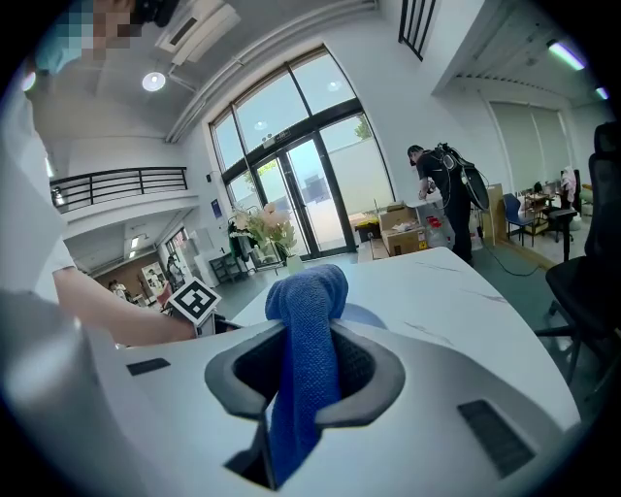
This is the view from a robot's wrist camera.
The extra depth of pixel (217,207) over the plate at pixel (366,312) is 290 cm.
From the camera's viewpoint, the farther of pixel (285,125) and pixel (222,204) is pixel (222,204).
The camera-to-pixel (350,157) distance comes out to 226 cm.
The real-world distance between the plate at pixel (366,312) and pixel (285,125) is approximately 334 cm.
